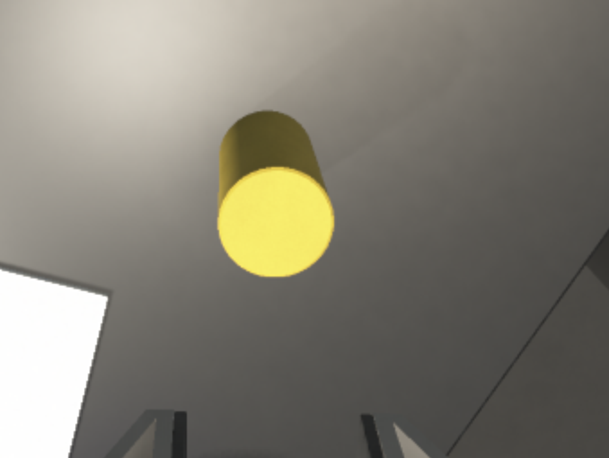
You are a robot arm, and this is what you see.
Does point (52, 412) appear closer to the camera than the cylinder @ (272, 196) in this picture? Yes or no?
no
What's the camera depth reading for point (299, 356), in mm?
384mm
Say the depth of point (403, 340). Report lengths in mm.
385mm
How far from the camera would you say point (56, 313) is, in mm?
368mm
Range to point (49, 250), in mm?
364mm
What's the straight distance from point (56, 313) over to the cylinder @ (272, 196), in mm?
120mm
